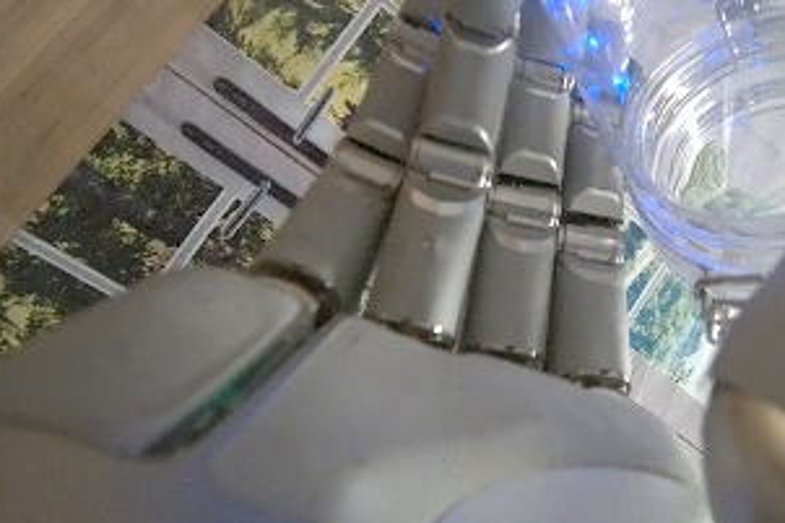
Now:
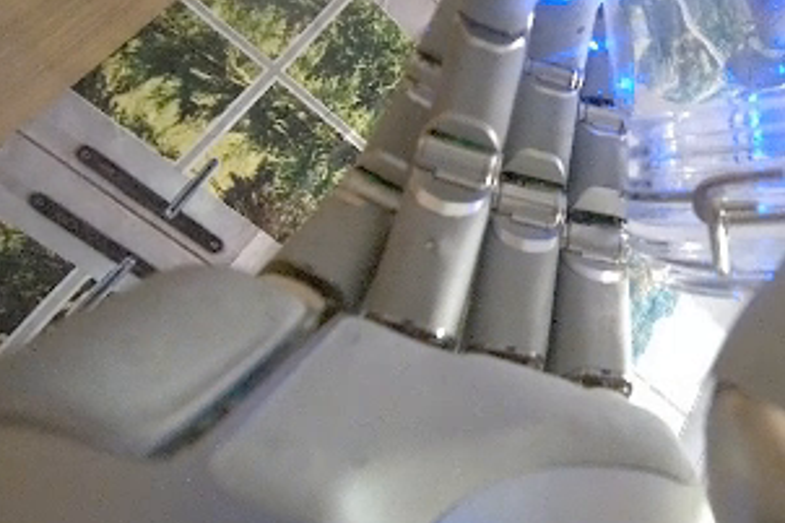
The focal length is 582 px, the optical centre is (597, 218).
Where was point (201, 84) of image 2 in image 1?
[314, 14]
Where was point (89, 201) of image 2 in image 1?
[229, 130]
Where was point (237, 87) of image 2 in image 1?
[347, 15]
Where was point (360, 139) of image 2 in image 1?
hidden
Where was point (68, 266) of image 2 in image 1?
[218, 188]
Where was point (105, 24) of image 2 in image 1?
out of view
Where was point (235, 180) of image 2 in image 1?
[350, 108]
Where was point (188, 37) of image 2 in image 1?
out of view
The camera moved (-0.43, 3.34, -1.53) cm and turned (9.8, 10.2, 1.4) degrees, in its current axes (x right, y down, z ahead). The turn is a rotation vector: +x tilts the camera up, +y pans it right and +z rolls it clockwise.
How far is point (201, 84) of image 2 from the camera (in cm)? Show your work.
Same point in image 1: (314, 14)
Lens distortion: small, but non-square pixels can throw off triangulation
Depth by eye ≈ 52.5 cm
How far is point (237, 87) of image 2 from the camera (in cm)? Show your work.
Same point in image 1: (347, 15)
Lens distortion: small, but non-square pixels can throw off triangulation
Depth by eye ≈ 53.9 cm
